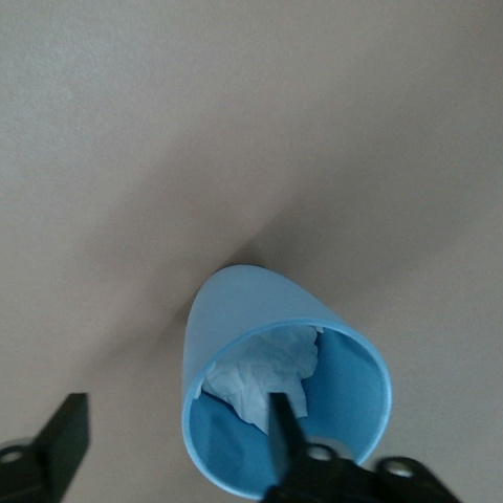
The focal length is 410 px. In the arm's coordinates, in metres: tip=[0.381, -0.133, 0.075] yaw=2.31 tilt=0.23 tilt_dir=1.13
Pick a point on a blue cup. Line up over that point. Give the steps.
Blue cup: pixel (245, 301)
Going straight down, the gripper lands at: (177, 409)
Offset right in the image ≈ 0.030 m
Offset up in the image ≈ 0.039 m
Image right, in the arm's axes = (cos(yaw), sin(yaw)) = (cos(2.31), sin(2.31)) = (-0.674, 0.739)
Image up, in the arm's axes = (-sin(yaw), cos(yaw)) = (-0.739, -0.674)
Move = offset right * image right + offset up * image up = 0.030 * (-0.674, 0.739) + 0.039 * (-0.739, -0.674) = (-0.049, -0.004) m
Target = tip + move = (0.381, -0.133) + (-0.049, -0.004) = (0.332, -0.137) m
Distance to move = sqrt((-0.049)^2 + (-0.004)^2) = 0.049 m
Lined up before moving (within 0.02 m)? 0.049 >= 0.02, so no
